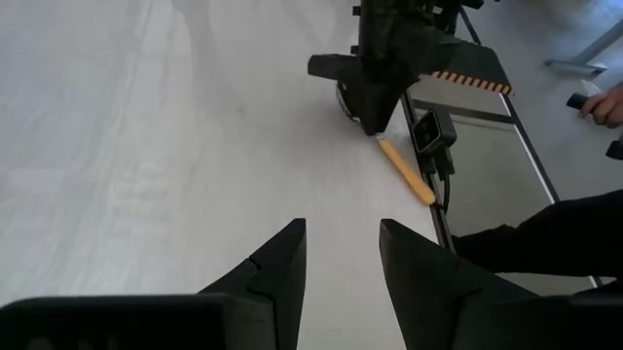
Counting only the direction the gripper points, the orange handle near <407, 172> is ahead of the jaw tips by 0.279 meters.
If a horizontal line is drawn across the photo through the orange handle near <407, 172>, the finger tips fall below it.
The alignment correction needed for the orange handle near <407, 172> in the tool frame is 0.105 meters to the right and 0.073 meters down.
